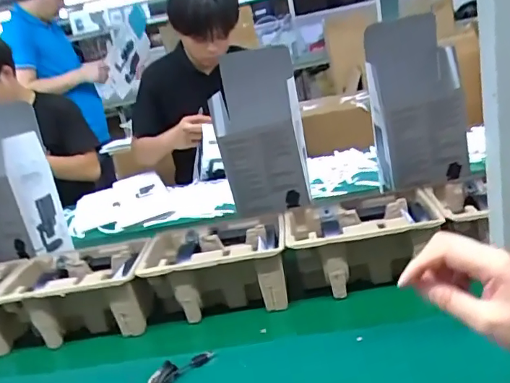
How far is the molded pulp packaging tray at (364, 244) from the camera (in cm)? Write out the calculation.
Edge pixels: (286, 246), (444, 222)
True size ≈ 24.8 cm
Apparent size = sqrt((444 - 286)^2 + (246 - 222)^2) = 160 px
Focal length ≈ 480 px
Distance from the camera = focal length * true size / apparent size = 480 * 24.8 / 160 = 74.4 cm
